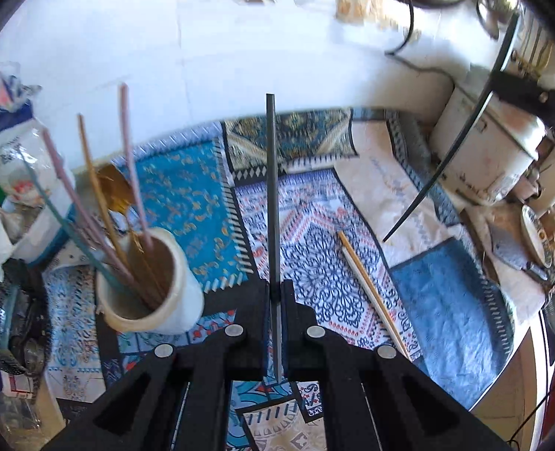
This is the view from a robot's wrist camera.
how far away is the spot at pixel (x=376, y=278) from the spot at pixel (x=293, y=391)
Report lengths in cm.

17.4 centimetres

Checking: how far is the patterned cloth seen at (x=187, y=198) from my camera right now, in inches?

12.4 inches

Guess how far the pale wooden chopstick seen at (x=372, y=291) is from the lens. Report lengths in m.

0.258 metres

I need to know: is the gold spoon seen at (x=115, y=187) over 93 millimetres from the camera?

yes

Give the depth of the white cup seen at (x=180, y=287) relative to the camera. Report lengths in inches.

6.3 inches

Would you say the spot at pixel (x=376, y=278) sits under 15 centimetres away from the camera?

no

